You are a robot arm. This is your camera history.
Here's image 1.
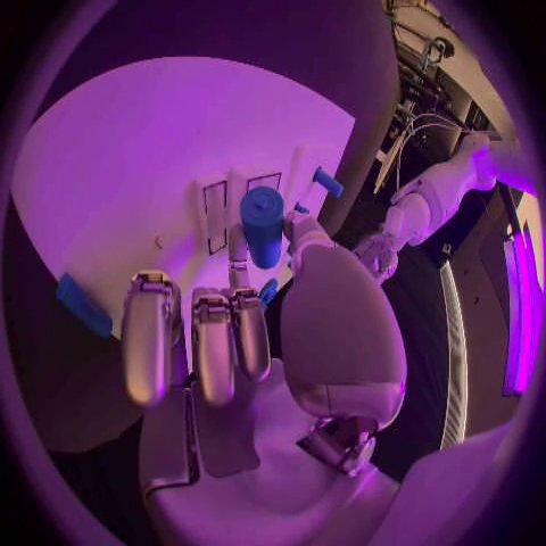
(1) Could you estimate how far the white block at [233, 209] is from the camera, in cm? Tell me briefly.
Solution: I'd say 12.3 centimeters.
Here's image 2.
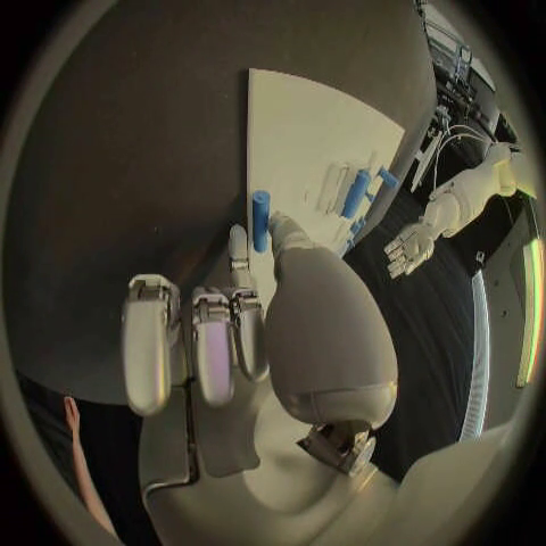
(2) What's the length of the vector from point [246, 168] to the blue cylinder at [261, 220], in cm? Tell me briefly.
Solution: approx 3.6 centimeters
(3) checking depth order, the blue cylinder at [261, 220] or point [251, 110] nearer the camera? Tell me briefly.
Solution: Point [251, 110] sits closer.
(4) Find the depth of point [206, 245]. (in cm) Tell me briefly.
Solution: About 13.1 centimeters.
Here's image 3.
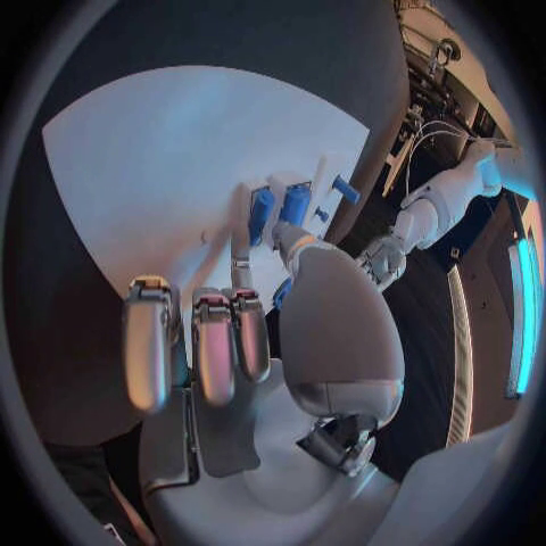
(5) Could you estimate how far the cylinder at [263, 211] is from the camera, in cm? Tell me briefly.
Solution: I'd estimate 11.6 centimeters.
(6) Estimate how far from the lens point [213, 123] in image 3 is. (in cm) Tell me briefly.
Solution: It's 7.2 centimeters away.
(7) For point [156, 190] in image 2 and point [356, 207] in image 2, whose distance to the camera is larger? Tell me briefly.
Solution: Point [356, 207] in image 2 is further.
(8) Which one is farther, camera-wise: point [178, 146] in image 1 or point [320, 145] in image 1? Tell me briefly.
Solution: Point [320, 145] in image 1, I'd say.
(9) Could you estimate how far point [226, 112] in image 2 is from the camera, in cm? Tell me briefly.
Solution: Depth: 7.2 centimeters.
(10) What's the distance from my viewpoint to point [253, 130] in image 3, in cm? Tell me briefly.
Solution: Its depth is about 9.2 centimeters.
